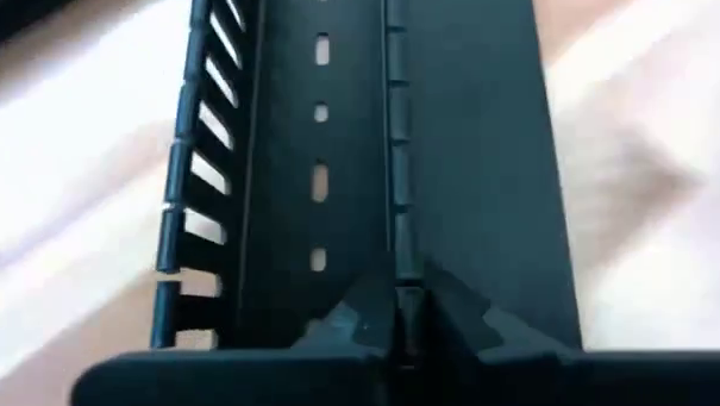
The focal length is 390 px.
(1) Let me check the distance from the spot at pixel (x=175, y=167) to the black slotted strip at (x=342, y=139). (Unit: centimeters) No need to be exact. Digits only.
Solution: 6
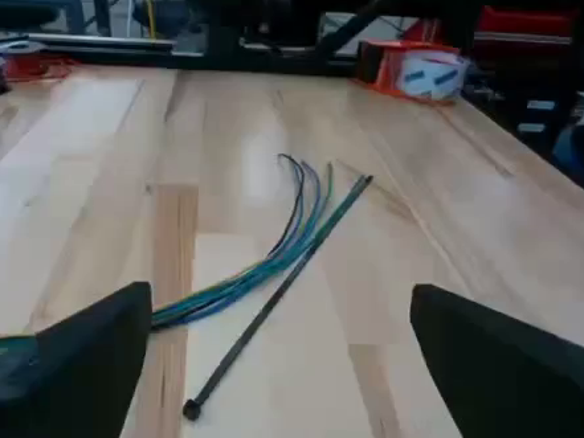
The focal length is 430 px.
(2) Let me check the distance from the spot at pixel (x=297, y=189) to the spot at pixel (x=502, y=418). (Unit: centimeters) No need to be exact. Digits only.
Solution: 31
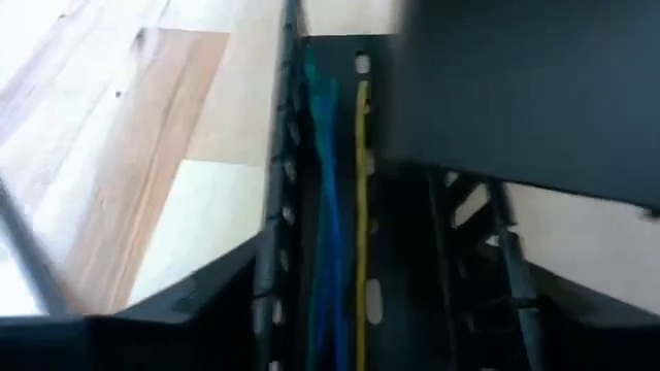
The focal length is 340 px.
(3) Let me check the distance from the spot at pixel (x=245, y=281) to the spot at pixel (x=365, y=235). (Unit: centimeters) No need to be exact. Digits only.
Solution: 5
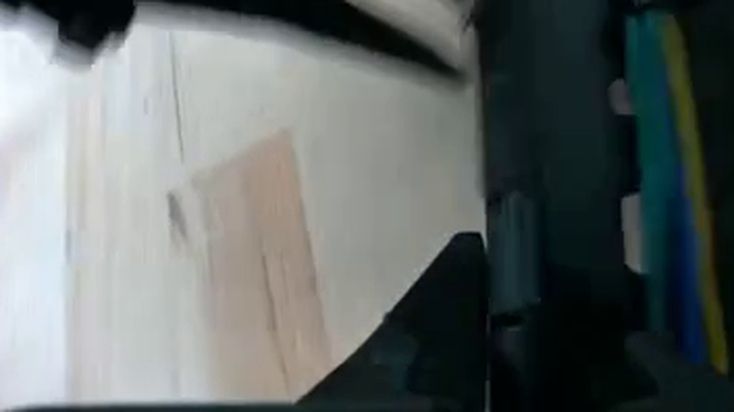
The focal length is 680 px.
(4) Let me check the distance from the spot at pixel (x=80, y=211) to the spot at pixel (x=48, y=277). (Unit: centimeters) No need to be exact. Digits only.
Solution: 2
